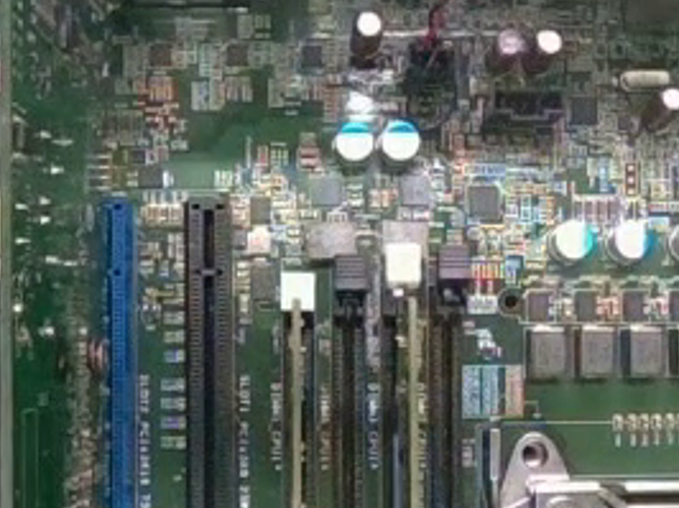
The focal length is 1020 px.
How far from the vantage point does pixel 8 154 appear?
144 millimetres

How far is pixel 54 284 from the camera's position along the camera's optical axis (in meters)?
0.163

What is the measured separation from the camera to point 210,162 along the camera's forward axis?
0.216m

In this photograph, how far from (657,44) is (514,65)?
0.033m

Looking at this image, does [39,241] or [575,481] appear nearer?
[39,241]

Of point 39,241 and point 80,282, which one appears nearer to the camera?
point 39,241

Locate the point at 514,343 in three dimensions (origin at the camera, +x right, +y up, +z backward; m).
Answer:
(0.037, -0.019, -0.214)

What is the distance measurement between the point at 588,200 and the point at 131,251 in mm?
97

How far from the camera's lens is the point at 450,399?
0.211 metres

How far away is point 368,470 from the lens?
20.9 cm

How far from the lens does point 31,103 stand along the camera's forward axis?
0.153 meters

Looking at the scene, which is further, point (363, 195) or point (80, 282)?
point (363, 195)

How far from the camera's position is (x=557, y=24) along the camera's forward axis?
0.220m

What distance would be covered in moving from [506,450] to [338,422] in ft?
0.119

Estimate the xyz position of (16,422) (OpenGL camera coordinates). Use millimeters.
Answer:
(-46, -24, -143)

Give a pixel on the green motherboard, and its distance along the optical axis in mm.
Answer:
(662, 182), 217 mm

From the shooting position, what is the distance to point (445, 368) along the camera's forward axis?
211 millimetres

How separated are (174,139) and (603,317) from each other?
0.098 metres
